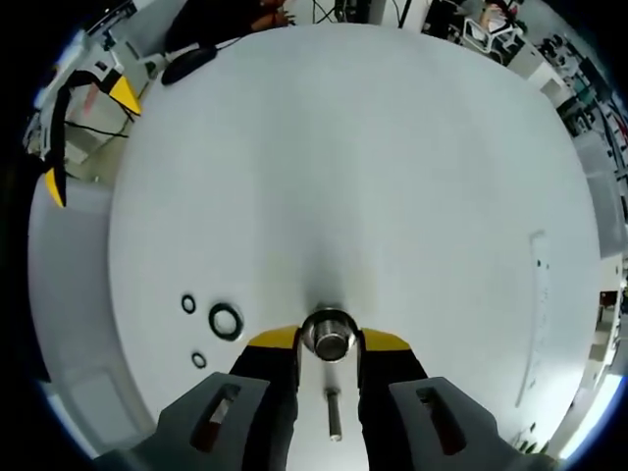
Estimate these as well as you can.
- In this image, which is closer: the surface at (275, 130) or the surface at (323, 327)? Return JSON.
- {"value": "surface at (323, 327)"}
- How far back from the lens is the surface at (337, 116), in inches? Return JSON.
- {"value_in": 7.5}
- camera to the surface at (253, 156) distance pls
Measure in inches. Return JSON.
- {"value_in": 7.2}
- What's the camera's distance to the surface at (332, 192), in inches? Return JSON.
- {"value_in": 7.0}
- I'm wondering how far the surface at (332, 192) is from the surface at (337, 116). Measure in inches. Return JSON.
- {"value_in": 3.5}
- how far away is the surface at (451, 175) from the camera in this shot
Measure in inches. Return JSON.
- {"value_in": 7.1}
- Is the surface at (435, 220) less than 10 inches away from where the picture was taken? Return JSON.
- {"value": true}
